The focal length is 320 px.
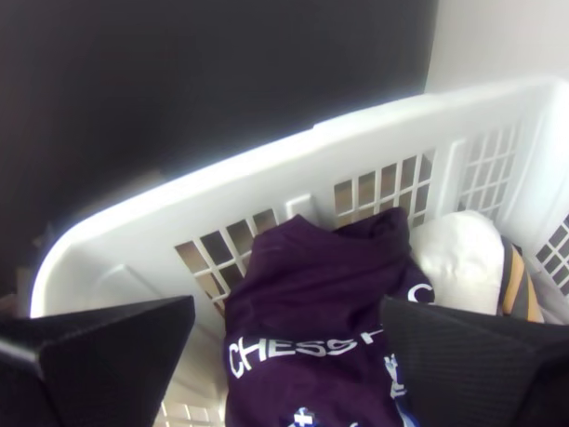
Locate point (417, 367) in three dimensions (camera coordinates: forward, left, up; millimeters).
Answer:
(81, -40, -45)

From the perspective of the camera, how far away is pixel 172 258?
8.83 inches

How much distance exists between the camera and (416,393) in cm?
8.1

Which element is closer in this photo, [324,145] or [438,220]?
[324,145]

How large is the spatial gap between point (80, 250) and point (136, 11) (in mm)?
282

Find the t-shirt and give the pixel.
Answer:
[296, 283]

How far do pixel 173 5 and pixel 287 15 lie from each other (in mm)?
150

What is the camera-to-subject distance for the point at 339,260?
0.716 ft

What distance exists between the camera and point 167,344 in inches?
3.37

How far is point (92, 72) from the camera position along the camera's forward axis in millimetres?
320

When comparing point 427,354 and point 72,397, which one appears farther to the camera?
point 427,354

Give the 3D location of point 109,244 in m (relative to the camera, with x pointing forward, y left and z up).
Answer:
(0.197, 0.120, -0.020)

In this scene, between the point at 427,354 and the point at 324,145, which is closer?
the point at 427,354

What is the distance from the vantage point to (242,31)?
0.365 m

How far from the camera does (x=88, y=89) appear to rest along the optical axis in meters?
0.334

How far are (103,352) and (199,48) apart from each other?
0.394 metres

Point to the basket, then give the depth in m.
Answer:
(81,238), 0.187 m

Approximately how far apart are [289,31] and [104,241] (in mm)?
354

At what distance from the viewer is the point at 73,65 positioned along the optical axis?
0.301 m
